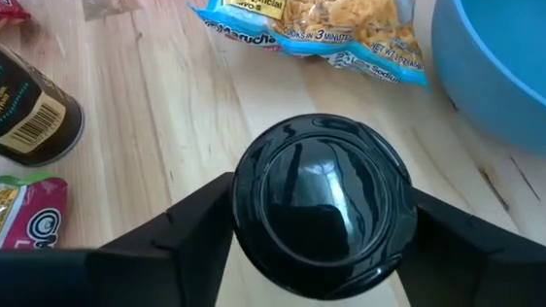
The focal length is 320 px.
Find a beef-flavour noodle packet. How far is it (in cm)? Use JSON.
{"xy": [312, 1], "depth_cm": 17.7}
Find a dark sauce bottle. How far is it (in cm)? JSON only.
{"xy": [16, 103], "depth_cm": 14.7}
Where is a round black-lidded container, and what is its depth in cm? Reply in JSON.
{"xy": [323, 205], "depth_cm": 7.5}
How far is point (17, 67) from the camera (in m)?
0.146
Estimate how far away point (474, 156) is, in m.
0.190
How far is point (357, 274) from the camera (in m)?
0.072
